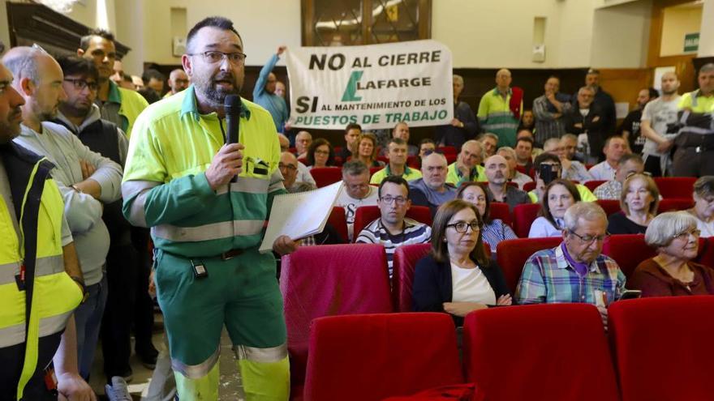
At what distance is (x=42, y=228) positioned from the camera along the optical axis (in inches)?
44.2

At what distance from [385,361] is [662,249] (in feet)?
5.12

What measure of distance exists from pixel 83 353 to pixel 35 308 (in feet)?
3.46

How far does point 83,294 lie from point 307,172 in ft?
9.69

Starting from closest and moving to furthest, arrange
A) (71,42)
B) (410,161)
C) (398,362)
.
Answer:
1. (398,362)
2. (71,42)
3. (410,161)

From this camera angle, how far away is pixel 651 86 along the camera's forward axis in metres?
8.50

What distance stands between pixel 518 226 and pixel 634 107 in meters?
6.58

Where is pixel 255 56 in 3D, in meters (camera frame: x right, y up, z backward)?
(-1.60, 2.29, -8.78)

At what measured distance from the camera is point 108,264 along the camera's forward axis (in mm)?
2496

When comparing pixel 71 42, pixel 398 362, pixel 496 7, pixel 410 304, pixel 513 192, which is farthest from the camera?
pixel 496 7

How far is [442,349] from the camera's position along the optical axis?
5.29ft

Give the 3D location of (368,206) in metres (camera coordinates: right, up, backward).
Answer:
(0.07, -0.04, -3.23)

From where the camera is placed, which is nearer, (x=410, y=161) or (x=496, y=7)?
(x=410, y=161)

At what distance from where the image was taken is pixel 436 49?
600cm

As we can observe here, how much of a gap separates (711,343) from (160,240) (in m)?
1.69

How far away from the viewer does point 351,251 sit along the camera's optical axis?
7.88ft

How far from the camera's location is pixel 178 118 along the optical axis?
1500 mm

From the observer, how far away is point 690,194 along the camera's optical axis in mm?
4363

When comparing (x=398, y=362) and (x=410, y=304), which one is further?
(x=410, y=304)

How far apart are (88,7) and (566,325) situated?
5555 millimetres

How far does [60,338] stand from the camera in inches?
47.3

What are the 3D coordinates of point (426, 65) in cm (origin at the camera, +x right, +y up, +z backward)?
(76, 148, -603)
